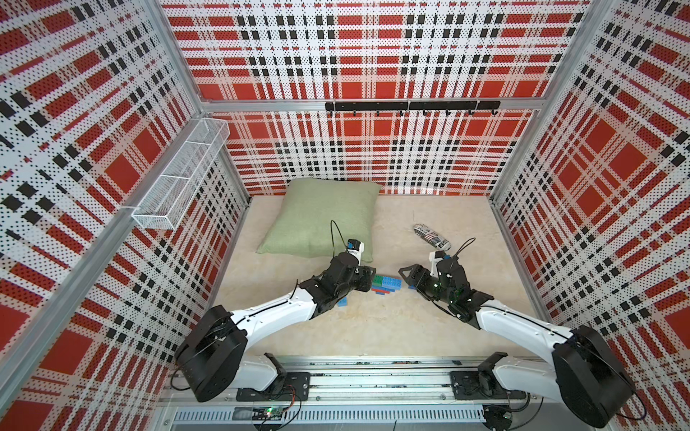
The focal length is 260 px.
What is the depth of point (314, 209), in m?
0.999
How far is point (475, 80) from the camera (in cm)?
87.4
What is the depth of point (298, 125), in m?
0.999
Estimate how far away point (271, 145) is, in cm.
106.6
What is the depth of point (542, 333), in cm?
48.2
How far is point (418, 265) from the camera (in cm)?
78.3
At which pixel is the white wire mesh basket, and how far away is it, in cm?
(164, 207), 69.6 cm
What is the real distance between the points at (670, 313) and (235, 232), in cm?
137.6
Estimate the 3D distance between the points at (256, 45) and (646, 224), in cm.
113.2
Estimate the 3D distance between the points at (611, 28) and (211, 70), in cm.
115.0
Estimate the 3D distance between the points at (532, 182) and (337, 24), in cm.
88.3
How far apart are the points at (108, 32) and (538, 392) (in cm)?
121.8
